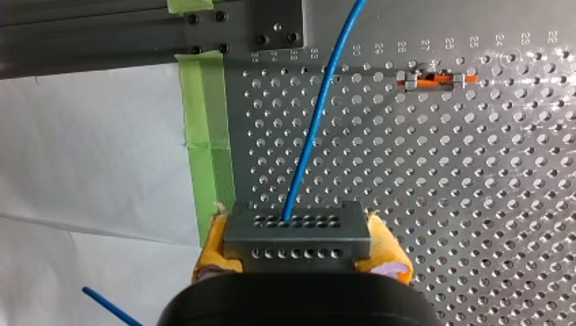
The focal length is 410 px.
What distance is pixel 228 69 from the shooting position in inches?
16.36

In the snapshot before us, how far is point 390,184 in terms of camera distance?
0.402 metres

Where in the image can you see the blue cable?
(315,128)

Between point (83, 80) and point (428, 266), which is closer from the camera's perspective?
point (428, 266)

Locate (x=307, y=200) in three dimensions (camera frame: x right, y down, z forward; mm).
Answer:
(19, 27, 429)

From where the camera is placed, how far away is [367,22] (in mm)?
371

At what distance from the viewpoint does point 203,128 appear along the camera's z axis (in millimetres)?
439

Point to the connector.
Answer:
(298,227)

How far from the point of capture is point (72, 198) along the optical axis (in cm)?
52.0

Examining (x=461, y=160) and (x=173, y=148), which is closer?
(x=461, y=160)

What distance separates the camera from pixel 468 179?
0.383 m

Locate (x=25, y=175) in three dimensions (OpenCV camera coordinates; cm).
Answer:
(-34.3, 0.2, 53.2)

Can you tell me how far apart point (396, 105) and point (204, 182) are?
0.220 metres

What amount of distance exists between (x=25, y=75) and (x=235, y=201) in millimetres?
298

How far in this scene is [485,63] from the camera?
13.98 inches

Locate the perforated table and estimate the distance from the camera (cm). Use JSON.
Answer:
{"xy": [476, 169], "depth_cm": 37.8}

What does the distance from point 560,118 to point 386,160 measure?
14.9cm

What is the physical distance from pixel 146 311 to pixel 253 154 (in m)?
0.269

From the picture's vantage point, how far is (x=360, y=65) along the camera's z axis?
382mm

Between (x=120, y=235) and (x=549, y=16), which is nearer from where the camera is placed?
(x=549, y=16)
